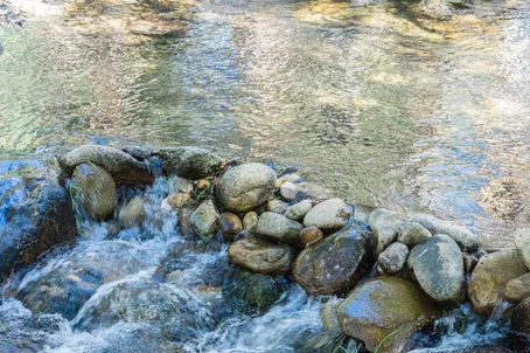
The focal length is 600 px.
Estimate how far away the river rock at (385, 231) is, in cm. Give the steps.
Edges: (378, 208), (378, 255)
True size ~ 34.7 cm
Apparent size = 255 - 208 = 47 px
Depth = focal length * true size / apparent size = 600 * 34.7 / 47 = 443.0 cm
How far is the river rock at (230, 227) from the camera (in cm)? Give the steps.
Edges: (230, 212), (230, 240)
True size ~ 23.2 cm
Apparent size = 240 - 212 = 28 px
Depth = focal length * true size / apparent size = 600 * 23.2 / 28 = 497.1 cm
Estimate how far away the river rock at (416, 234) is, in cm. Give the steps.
Edges: (401, 226), (427, 239)
True size ~ 20.3 cm
Apparent size = sqrt((427 - 401)**2 + (239 - 226)**2) = 29 px
Depth = focal length * true size / apparent size = 600 * 20.3 / 29 = 420.0 cm
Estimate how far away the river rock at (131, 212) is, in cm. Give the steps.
Edges: (135, 196), (135, 226)
True size ~ 27.3 cm
Apparent size = 226 - 196 = 30 px
Depth = focal length * true size / apparent size = 600 * 27.3 / 30 = 546.0 cm
